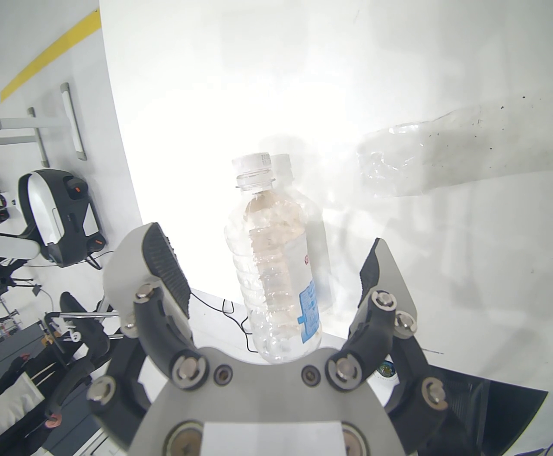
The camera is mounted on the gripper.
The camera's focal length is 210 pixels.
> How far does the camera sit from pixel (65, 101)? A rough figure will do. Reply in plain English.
The z-distance from the camera to pixel (65, 101) is 4ft.
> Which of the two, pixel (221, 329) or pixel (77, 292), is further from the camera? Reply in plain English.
Between pixel (221, 329) and pixel (77, 292), the more distant from the lens is pixel (77, 292).
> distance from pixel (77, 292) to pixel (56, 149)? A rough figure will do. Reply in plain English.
The actual distance between pixel (77, 292) and pixel (56, 149) is close to 5ft.
